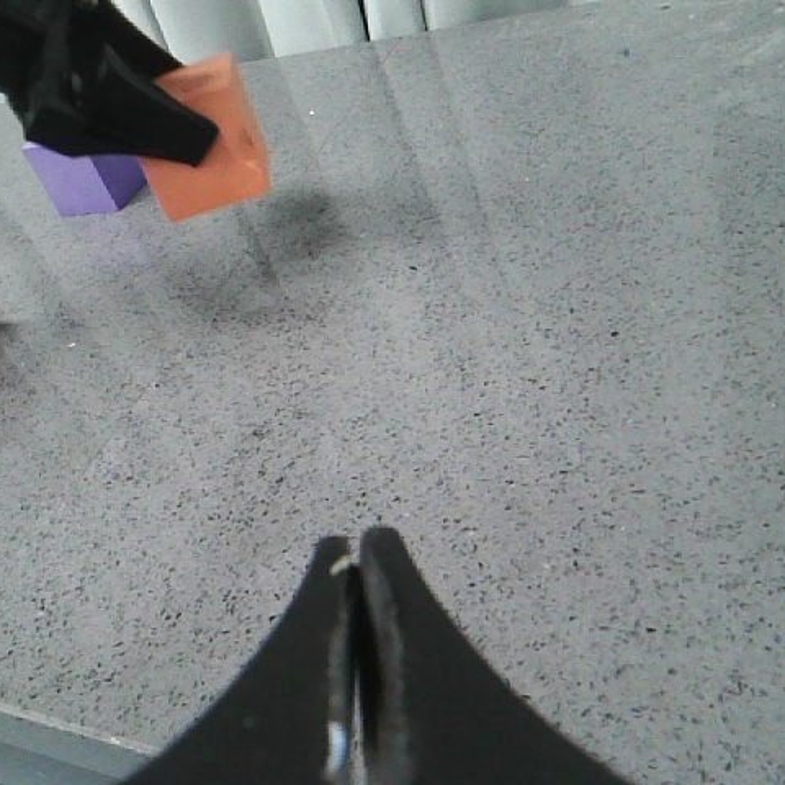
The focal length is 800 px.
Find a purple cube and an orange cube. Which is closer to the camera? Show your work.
Purple cube: pixel (89, 183), depth ≈ 61.1 cm
Orange cube: pixel (231, 175), depth ≈ 42.9 cm
Comparison: 42.9 < 61.1
Closer to the camera: orange cube
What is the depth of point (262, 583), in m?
0.310
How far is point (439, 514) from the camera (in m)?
0.310
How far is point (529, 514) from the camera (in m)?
0.298
